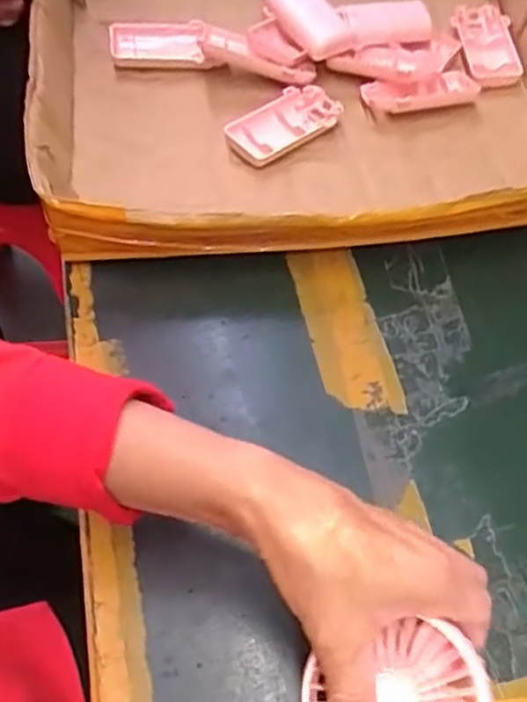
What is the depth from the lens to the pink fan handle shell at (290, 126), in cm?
52.7
